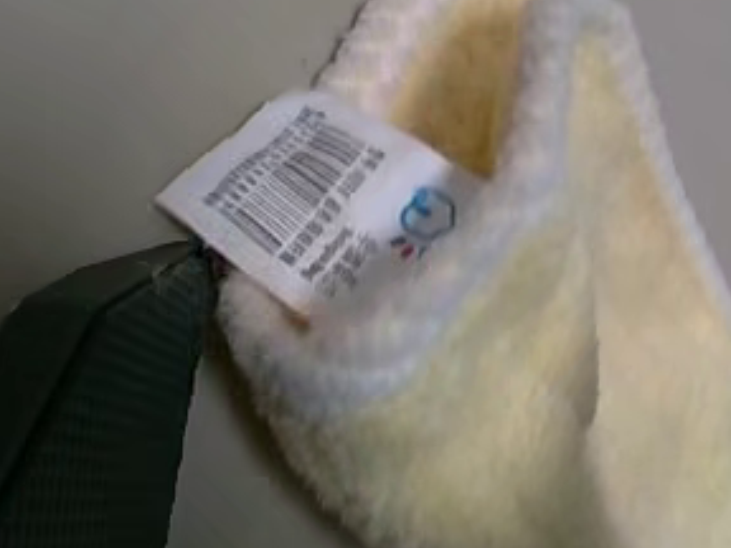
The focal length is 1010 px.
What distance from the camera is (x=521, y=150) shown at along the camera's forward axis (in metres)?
0.104

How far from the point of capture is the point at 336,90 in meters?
0.115

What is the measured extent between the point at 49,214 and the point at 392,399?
3.5 cm

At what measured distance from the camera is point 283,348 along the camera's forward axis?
0.308 ft

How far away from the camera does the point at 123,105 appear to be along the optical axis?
0.099m

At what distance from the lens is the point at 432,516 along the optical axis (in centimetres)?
10.3

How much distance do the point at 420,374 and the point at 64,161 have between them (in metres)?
0.038

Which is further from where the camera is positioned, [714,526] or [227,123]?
[714,526]

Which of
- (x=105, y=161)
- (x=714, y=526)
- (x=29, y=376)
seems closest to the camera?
(x=29, y=376)

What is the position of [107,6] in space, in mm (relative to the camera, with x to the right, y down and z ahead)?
(-25, -26, 98)

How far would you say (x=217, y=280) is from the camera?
99 mm

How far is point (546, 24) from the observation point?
119mm

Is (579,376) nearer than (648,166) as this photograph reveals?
Yes

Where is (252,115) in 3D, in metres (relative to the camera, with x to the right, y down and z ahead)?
(-0.012, -0.018, 0.111)

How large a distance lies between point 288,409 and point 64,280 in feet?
0.082

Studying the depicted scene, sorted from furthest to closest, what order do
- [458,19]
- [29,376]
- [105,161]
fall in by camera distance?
[458,19], [105,161], [29,376]

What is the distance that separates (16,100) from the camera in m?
0.090

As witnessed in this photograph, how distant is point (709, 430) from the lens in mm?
177

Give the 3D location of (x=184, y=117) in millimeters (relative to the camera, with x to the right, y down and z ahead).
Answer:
(-19, -16, 104)

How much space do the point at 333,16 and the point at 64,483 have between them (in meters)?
0.073

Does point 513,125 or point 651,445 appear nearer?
point 513,125

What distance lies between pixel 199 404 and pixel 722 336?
0.116 m
